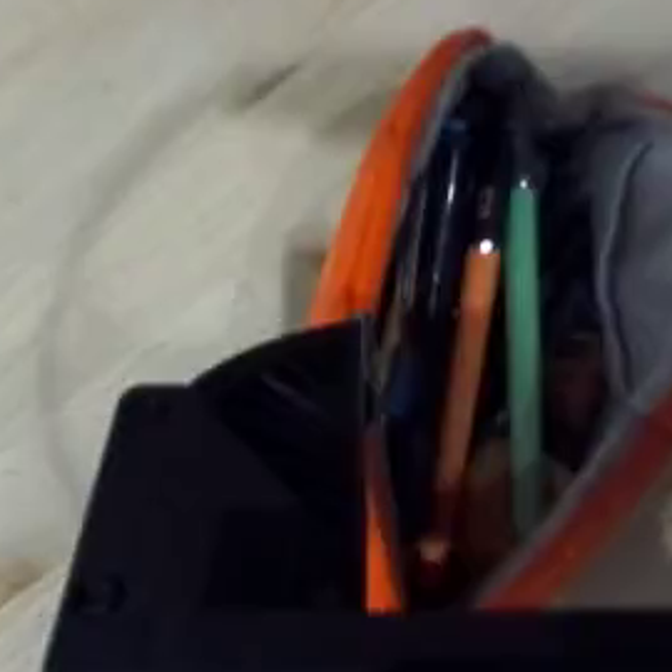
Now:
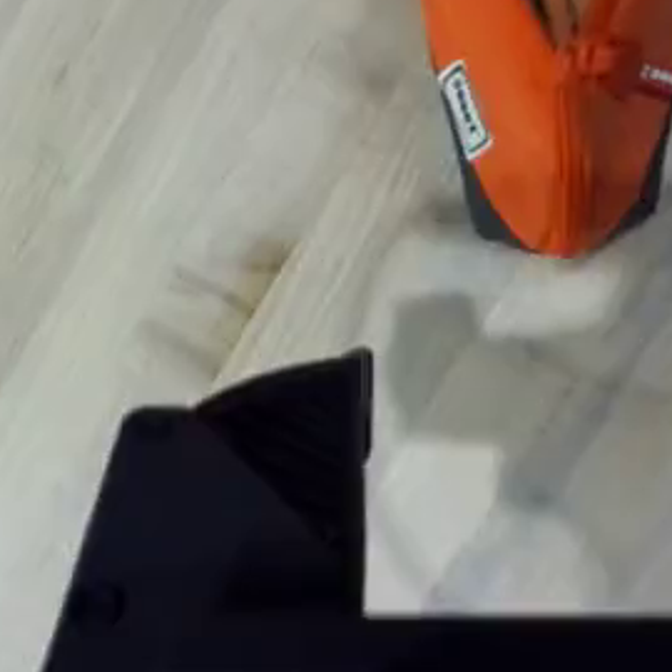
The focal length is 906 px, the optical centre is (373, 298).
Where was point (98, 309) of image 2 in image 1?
out of view
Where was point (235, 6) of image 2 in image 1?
[74, 265]
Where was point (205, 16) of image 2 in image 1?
[32, 261]
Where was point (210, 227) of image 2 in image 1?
out of view
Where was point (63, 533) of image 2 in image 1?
out of view
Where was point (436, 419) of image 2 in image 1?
out of view
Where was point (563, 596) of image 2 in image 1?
out of view
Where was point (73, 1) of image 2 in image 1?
out of view
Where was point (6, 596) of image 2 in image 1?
out of view
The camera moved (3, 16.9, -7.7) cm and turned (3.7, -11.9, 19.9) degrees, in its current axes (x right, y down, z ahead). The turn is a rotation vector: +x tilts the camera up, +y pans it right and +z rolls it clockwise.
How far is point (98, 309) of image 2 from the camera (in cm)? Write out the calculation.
In image 1: out of view, so can't triangulate
Depth by eye ≈ 44.0 cm
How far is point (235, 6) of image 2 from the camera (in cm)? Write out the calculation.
In image 1: (74, 265)
Lens distortion: small
Corrected for the turn = (74, 265) rotated by (-3.7, 11.9, -19.9) degrees = (284, 391)
Shift in y = 391 - 6 = 385 px
Pixels from centre = 391 - 298 = 93 px
Depth = (focal length * move down - pixels from centre * move ahead) / shift = (906 * 16.9 - 93 * (-7.7)) / 385 = (15311.4 - (-716.1)) / 385 = 16027.5 / 385 = 41.6 cm
